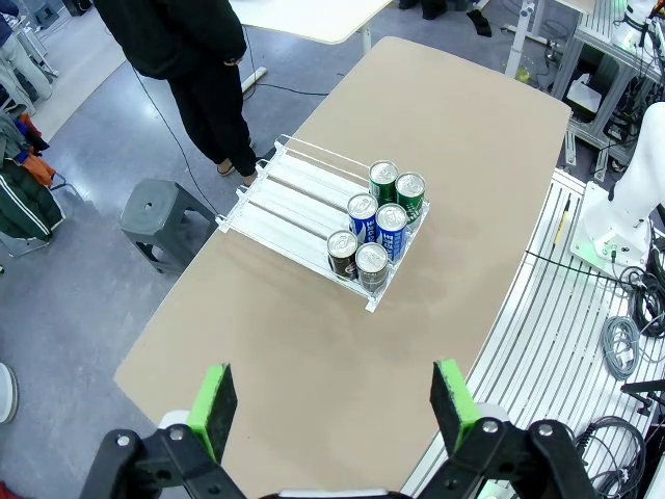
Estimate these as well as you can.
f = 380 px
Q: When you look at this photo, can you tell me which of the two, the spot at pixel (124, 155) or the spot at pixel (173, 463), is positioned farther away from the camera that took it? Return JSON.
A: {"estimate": "spot at pixel (124, 155)"}
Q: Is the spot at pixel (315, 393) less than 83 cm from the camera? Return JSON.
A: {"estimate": true}
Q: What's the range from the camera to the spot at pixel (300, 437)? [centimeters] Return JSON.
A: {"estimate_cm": 60.6}
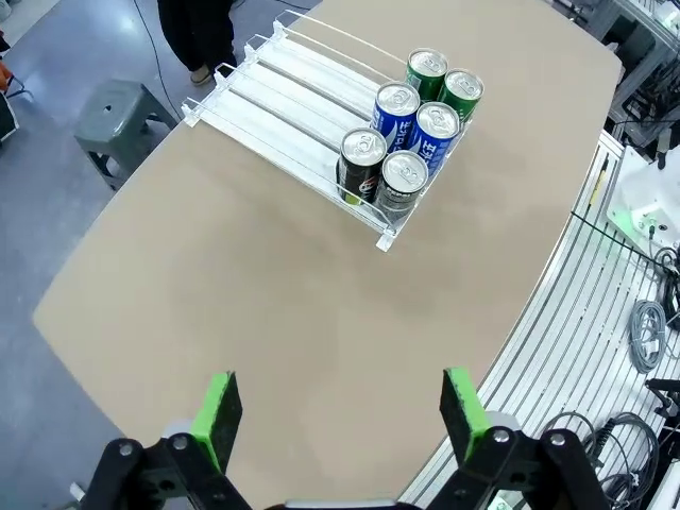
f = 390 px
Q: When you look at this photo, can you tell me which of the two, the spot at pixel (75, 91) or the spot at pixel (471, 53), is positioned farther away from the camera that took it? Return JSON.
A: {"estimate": "spot at pixel (75, 91)"}
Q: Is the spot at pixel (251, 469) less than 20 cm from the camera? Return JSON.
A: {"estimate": false}
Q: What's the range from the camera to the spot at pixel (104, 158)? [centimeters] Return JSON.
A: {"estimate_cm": 134.3}
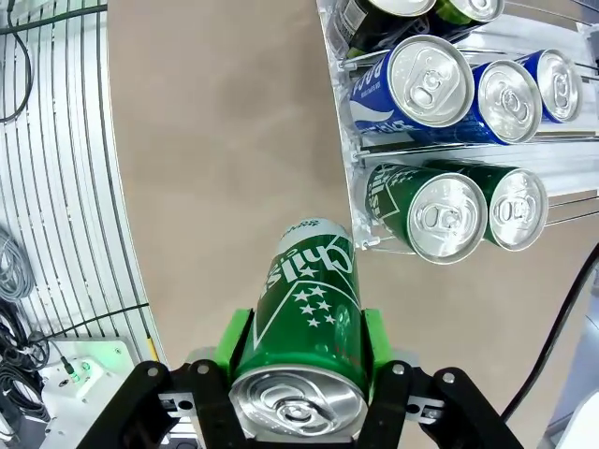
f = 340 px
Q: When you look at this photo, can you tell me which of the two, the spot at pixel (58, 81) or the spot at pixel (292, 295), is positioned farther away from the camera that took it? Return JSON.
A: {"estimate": "spot at pixel (58, 81)"}
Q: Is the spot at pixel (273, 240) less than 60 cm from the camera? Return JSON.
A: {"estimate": true}
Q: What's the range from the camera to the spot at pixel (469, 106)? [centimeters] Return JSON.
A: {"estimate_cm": 15.7}
